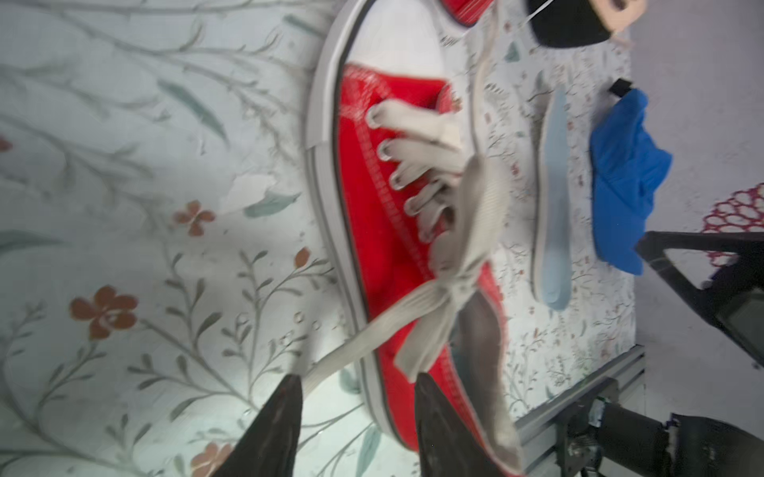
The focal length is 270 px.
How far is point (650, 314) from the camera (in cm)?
55.5
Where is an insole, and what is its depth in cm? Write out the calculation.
Location: (554, 197)
Opposite edges: (551, 93), (551, 309)
Span in the image = 309 − 93 = 216 px
Physical span ≈ 22.4 cm
Distance = focal length × physical span / span in the image = 270 × 22.4 / 216 = 28.0 cm
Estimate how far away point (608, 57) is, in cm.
46.0
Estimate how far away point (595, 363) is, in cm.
39.9
